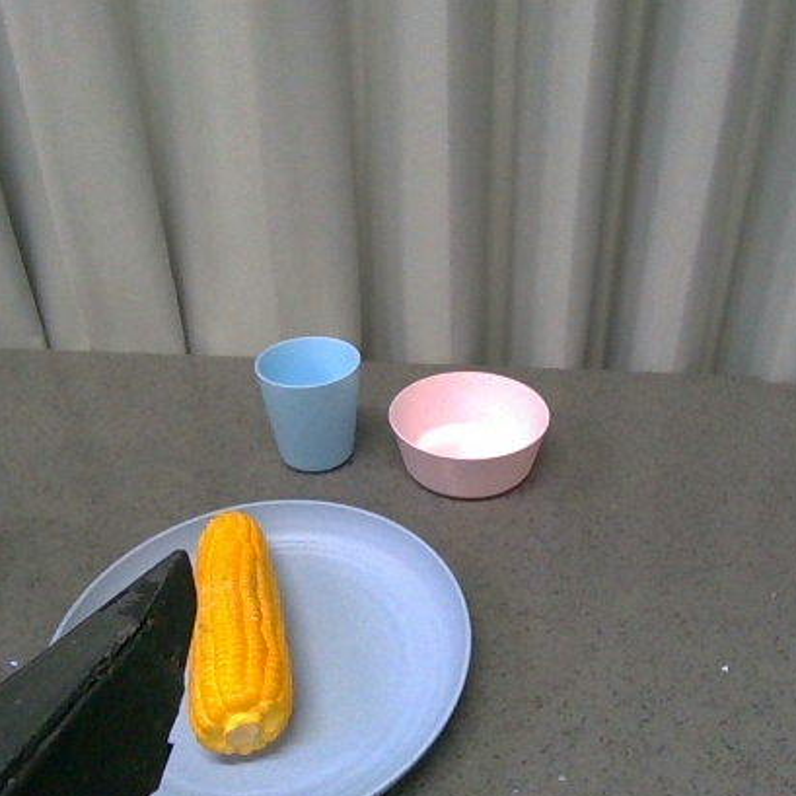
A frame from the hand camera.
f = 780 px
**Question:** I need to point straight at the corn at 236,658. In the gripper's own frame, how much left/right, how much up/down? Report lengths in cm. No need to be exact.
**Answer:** 11 cm to the left; 23 cm down

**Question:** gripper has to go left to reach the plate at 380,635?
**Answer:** yes

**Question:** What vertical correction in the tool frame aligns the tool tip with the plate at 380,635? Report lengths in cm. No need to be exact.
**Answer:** 27 cm down

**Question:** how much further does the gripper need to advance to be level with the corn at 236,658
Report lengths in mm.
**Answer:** around 186 mm

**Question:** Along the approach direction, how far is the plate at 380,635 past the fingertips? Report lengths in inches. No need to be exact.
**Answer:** around 9 in

